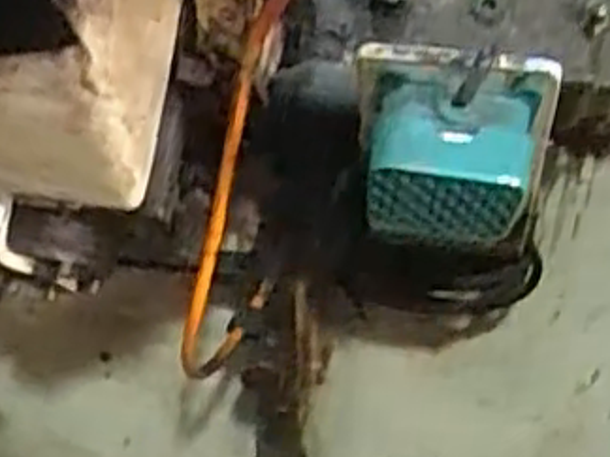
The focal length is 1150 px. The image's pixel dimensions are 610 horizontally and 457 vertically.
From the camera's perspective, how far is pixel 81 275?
1.875 feet

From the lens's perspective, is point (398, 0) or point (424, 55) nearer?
point (424, 55)

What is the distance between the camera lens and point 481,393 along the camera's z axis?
2.397ft

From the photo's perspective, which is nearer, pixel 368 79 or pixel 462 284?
pixel 368 79

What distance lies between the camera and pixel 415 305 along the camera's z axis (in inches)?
25.47

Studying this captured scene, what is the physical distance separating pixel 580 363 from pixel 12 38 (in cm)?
44.4

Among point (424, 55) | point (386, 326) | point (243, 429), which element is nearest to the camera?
point (424, 55)

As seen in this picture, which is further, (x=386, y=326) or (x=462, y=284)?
(x=386, y=326)

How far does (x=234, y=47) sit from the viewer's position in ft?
1.566

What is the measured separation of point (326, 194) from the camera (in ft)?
1.913

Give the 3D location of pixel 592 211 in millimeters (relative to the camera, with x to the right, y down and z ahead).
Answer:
(165, -10, 656)

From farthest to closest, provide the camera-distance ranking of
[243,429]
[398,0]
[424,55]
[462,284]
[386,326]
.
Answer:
[243,429] > [386,326] > [462,284] > [398,0] > [424,55]

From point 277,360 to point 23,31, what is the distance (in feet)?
1.150

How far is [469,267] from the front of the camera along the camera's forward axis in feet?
1.986

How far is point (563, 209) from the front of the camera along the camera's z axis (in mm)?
660

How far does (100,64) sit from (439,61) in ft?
0.440

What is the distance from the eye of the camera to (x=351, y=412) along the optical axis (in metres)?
0.760

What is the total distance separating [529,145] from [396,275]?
0.182m

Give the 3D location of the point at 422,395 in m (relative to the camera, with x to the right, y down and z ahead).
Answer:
(0.076, 0.109, 0.740)

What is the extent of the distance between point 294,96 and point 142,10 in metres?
0.128

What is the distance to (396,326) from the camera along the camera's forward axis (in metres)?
0.707

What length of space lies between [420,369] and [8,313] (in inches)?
10.84

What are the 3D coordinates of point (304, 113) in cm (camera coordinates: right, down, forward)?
(0.0, -5.4, 54.7)
